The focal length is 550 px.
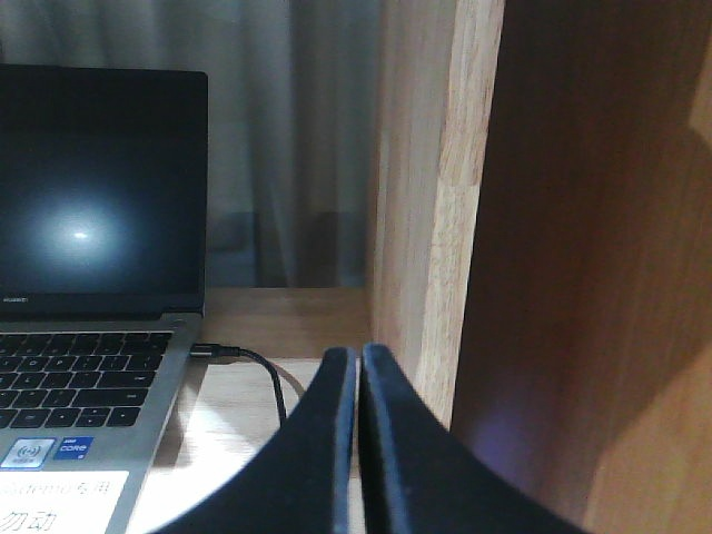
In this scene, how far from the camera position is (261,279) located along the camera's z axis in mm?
664

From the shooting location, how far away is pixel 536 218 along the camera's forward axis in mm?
453

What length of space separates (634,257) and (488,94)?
0.511 ft

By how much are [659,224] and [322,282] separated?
0.441m

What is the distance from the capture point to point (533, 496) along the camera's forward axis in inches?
13.25

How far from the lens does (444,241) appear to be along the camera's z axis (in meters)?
0.231

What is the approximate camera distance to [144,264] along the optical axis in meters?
0.481

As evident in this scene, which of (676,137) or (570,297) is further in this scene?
(570,297)

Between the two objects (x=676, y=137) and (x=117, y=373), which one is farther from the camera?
(x=117, y=373)

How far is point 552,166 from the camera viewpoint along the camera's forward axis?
1.406ft

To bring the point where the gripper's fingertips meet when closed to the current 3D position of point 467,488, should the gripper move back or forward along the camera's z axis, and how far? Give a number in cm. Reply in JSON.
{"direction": "back", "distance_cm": 5.3}

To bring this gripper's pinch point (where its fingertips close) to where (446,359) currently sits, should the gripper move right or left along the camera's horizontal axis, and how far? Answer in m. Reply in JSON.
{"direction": "right", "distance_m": 0.044}

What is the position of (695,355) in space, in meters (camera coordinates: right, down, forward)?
(0.161, 0.050, 0.262)

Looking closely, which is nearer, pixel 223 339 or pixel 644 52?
pixel 644 52

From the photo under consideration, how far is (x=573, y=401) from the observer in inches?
16.21

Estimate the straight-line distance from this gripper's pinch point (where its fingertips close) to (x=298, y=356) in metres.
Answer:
0.351

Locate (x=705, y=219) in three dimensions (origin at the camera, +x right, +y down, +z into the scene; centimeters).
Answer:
(15.6, -1.3, 24.8)

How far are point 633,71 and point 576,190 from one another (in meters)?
0.091

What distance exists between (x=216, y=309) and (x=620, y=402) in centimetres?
35.2

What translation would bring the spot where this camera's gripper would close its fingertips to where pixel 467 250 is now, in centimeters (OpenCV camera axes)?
(4.9, -2.9, 12.0)

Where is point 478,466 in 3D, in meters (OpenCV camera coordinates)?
(0.017, 0.029, 0.074)

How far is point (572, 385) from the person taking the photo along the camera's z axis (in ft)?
1.345

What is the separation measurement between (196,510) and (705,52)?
294 millimetres

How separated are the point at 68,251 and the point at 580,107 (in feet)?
1.377

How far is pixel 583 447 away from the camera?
396 millimetres
